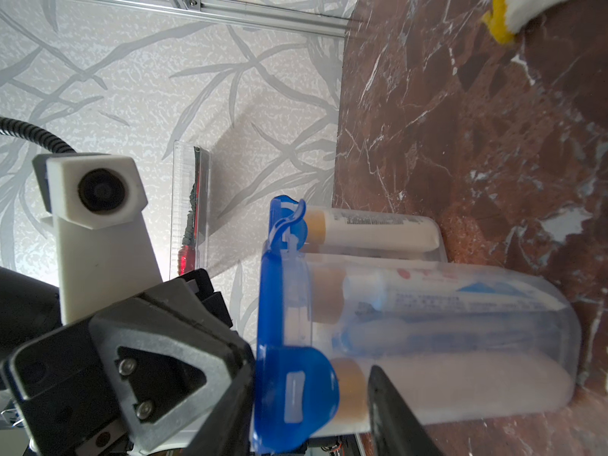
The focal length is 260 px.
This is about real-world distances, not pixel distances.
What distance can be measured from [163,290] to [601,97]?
0.229 meters

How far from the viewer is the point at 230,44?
2.127ft

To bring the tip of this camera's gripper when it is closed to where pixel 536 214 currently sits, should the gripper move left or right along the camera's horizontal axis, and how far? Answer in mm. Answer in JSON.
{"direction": "right", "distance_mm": 127}

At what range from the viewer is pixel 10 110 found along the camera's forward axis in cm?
62.3

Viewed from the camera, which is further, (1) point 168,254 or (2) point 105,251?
(1) point 168,254

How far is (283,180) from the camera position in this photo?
714mm

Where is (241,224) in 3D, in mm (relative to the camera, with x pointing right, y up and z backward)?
(-175, 8, -721)

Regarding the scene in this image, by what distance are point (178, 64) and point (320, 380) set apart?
0.770 metres

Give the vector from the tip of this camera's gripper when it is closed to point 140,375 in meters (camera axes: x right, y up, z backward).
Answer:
(-0.079, -0.014, -0.027)

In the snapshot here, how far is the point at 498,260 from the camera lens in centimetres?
16.2

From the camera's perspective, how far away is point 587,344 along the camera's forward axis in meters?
0.114

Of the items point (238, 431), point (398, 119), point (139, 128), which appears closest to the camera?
point (238, 431)

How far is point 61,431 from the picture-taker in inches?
4.58

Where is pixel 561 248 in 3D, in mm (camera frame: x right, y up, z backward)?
(130, -10, -127)

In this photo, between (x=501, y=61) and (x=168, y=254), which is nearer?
(x=501, y=61)

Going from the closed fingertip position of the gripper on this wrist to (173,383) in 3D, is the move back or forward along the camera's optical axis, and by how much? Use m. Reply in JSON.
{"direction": "forward", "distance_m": 0.035}

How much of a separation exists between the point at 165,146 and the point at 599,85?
0.753 meters

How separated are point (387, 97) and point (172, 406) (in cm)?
38.0

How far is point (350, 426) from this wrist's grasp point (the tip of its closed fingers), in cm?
2.4

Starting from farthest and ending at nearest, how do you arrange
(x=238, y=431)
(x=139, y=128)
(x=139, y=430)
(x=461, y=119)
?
(x=139, y=128), (x=461, y=119), (x=139, y=430), (x=238, y=431)

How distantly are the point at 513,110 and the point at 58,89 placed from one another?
0.893 m

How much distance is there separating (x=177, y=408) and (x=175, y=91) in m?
0.720

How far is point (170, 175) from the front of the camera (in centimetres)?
68.1

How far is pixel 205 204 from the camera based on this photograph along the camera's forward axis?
66.4cm

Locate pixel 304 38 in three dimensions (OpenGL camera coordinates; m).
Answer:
(0.002, 0.456, -0.663)

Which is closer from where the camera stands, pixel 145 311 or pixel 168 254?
pixel 145 311

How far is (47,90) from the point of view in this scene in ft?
2.047
